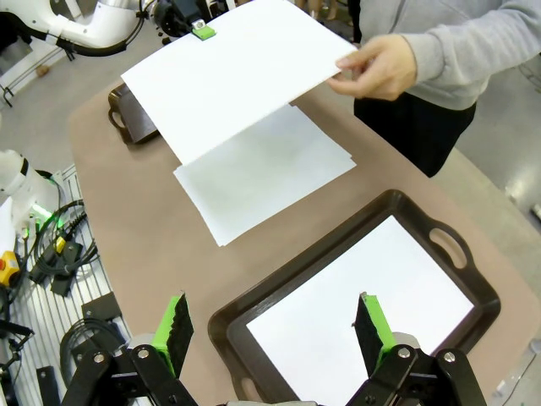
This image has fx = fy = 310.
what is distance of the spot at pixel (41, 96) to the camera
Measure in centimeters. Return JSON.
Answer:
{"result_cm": 249.5}
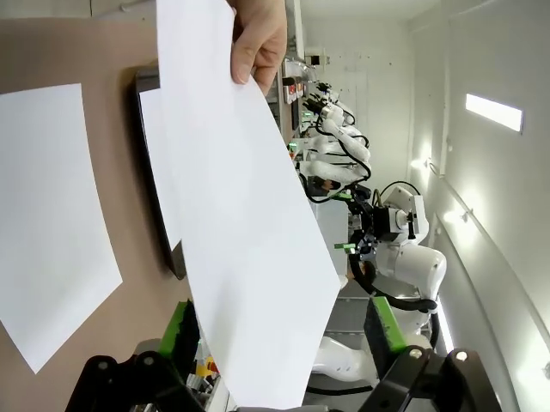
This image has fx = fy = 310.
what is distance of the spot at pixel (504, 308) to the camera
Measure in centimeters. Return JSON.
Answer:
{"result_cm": 206.3}
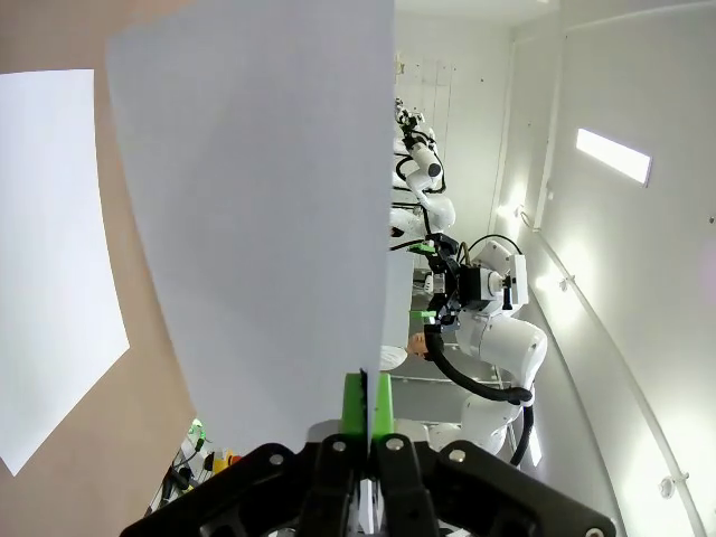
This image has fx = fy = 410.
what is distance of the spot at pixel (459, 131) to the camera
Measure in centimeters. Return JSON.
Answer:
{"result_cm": 491.7}
